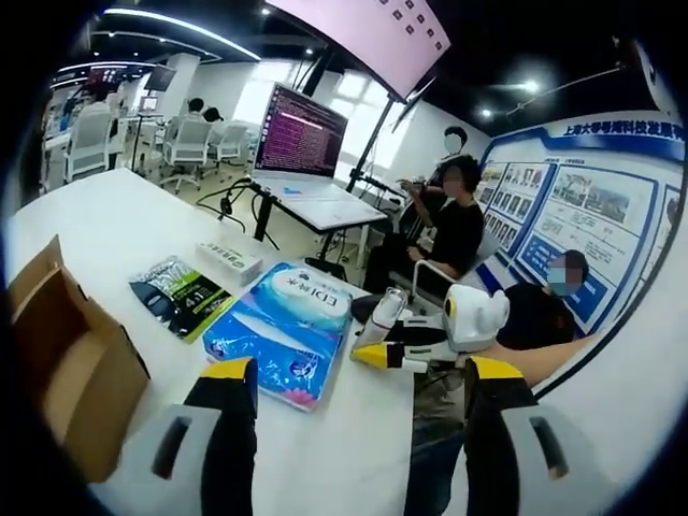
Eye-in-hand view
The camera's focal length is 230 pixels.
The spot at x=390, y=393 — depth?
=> 273mm
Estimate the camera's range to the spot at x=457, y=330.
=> 240mm
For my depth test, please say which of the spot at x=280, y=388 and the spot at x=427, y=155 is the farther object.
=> the spot at x=427, y=155
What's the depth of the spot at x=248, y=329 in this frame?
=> 216mm
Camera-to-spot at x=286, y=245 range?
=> 2019mm
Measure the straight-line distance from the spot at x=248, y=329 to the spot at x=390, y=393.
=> 204mm
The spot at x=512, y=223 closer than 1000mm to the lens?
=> no
